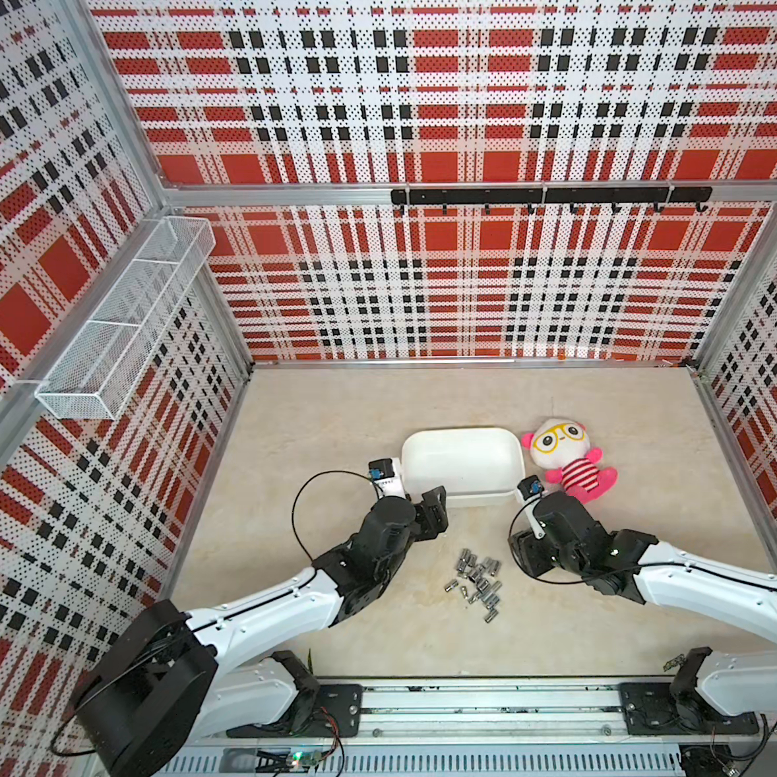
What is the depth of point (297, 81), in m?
0.78
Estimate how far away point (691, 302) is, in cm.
114.3
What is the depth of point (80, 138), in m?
0.74
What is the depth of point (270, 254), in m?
1.04
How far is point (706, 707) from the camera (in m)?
0.63
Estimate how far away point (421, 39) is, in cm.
74.3
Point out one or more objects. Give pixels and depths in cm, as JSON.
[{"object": "green circuit board", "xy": [299, 761], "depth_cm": 70.0}, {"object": "white wire mesh basket", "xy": [90, 377], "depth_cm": 69.4}]
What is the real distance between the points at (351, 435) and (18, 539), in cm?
58.8
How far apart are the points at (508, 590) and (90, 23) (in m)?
1.11
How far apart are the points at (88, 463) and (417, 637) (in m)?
0.59
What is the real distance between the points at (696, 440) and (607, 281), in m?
0.41
